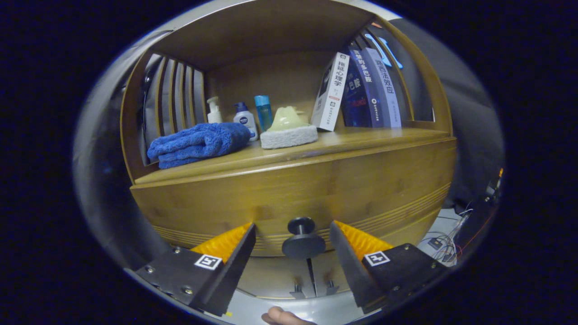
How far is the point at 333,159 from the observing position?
12.5 centimetres

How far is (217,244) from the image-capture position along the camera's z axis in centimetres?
9.2

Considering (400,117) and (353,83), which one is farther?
(353,83)

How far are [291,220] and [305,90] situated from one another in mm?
468

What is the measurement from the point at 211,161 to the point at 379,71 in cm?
39.4

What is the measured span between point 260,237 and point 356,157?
14.0 cm

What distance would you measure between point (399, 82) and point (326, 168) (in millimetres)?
311

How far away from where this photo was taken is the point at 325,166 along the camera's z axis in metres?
0.126

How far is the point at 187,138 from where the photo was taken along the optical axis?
0.177 m

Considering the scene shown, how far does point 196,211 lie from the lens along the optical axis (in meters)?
0.139

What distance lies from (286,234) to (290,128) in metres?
0.135

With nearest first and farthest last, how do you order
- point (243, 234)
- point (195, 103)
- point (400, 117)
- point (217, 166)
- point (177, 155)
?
point (243, 234), point (217, 166), point (177, 155), point (400, 117), point (195, 103)

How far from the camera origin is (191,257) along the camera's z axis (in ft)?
0.192

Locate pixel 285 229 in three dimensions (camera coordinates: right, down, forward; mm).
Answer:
(-7, 75, 145)

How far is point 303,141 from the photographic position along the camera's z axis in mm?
166

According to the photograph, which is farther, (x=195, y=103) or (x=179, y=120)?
(x=195, y=103)

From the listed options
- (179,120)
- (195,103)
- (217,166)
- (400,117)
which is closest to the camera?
(217,166)

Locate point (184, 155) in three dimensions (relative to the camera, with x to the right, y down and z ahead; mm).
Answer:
(-167, -22, 187)

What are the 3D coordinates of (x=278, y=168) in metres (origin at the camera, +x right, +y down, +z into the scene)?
(-0.011, 0.000, 0.126)

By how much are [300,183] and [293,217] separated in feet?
0.139

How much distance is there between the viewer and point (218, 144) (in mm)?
189

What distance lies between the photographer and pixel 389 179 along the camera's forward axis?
132 mm

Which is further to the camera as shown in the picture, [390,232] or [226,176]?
[390,232]
